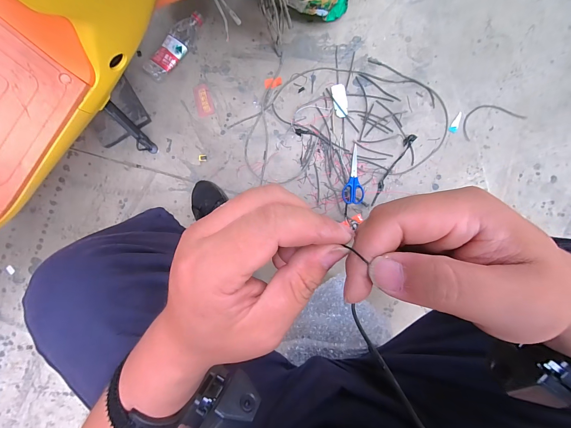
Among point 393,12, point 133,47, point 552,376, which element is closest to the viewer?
point 552,376

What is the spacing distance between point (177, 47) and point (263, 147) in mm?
361

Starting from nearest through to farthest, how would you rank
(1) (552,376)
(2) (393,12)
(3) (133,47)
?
(1) (552,376), (3) (133,47), (2) (393,12)

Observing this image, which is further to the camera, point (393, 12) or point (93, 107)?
point (393, 12)

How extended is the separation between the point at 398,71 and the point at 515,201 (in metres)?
0.48

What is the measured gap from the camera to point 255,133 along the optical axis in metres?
0.76

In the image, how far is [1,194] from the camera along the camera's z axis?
1.822 ft

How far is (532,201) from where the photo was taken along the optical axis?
71.6cm

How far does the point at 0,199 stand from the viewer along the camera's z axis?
55.5 cm

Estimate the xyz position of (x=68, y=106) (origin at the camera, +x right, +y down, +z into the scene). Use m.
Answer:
(-0.449, -0.222, 0.543)

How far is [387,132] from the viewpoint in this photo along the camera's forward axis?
73.6 cm

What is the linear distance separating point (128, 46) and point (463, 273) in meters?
0.71

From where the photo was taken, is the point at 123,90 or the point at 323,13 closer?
the point at 323,13

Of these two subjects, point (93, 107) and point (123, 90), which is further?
point (123, 90)

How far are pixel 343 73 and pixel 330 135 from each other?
0.18 metres

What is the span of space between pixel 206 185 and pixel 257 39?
0.45 meters

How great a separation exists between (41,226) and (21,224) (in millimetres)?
74

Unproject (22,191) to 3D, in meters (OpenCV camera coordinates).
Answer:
(-0.579, -0.049, 0.577)

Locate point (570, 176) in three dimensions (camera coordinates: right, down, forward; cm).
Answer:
(76.9, -10.3, 70.7)

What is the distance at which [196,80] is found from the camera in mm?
763

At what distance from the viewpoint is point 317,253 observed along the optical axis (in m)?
0.13

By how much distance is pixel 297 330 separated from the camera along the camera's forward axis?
53.0cm

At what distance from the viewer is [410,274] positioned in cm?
11.4
